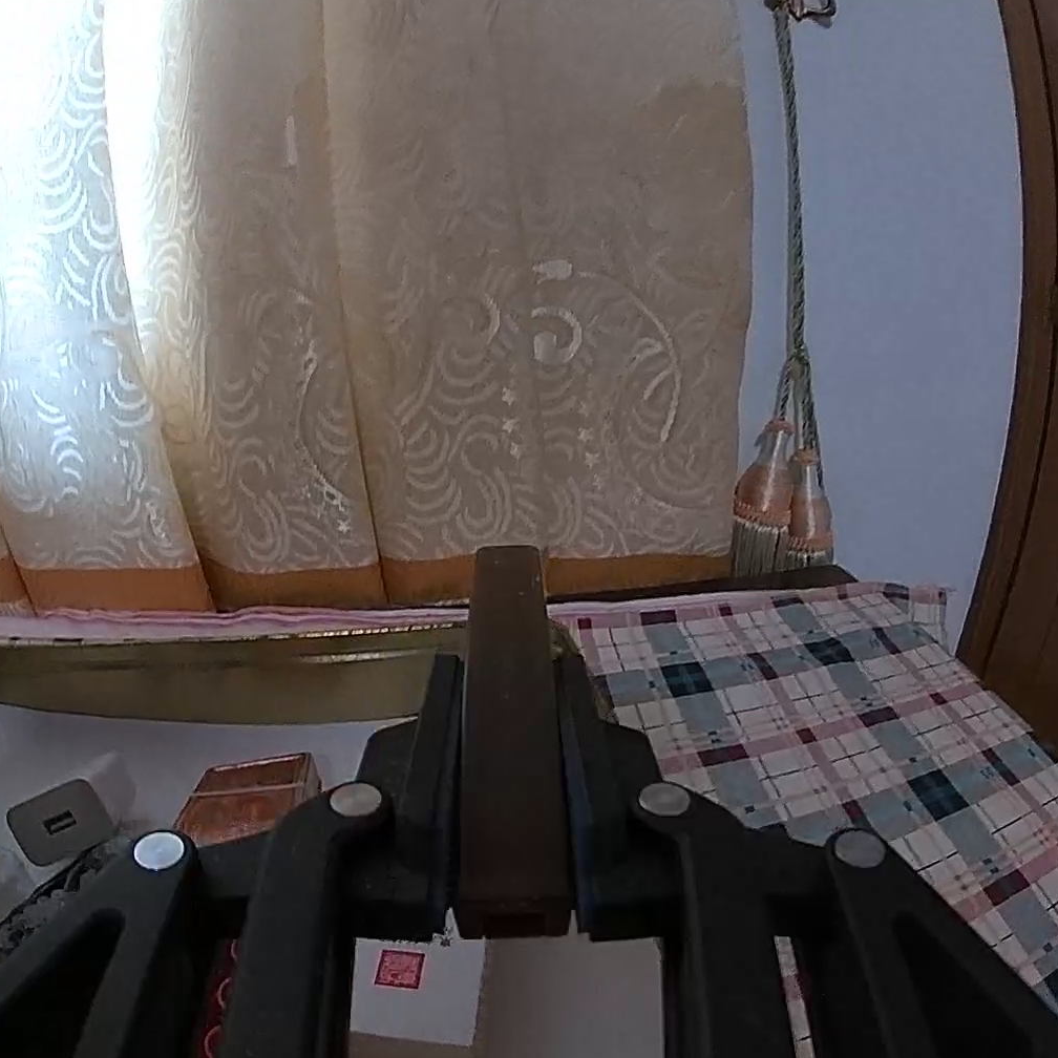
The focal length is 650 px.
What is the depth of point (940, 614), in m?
0.33
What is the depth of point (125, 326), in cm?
28.3
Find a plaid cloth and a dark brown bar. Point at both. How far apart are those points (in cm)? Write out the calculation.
Plaid cloth: at (817, 711), depth ≈ 26.0 cm
Dark brown bar: at (513, 829), depth ≈ 7.8 cm
Offset across the image ≈ 15.1 cm
Depth offset = 26.0 − 7.8 = 18.2 cm
Total distance = √(offset across the image² + depth offset²) = √(15.1² + 18.2²) = 23.6 cm
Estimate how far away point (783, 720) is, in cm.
25.6
